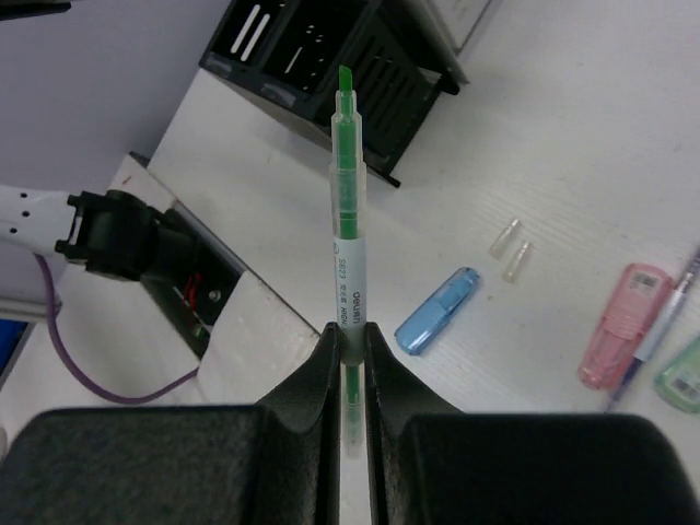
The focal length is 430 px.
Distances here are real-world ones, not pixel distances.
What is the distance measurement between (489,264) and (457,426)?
32.2cm

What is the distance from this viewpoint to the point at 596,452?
0.032 m

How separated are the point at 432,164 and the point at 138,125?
0.545m

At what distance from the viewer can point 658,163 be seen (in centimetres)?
29.0

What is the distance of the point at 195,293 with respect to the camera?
510 millimetres

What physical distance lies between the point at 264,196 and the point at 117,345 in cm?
31.7

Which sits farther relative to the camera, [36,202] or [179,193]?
[179,193]

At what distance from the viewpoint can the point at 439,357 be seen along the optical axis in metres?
0.344

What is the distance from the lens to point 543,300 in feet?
1.022

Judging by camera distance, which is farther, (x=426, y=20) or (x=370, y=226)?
(x=370, y=226)

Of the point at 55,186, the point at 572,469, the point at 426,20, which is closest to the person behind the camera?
the point at 572,469

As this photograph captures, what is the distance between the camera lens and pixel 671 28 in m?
0.306

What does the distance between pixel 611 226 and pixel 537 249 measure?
0.168ft

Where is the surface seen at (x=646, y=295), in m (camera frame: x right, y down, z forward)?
(0.186, 0.017, 0.275)

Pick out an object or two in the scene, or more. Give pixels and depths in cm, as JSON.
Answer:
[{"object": "thin pen", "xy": [673, 312], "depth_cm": 26.7}, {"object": "green pen", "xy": [346, 235], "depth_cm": 12.3}]

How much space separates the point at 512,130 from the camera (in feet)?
1.166

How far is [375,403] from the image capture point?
3.16 inches

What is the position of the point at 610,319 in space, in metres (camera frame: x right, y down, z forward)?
(0.166, 0.033, 0.282)
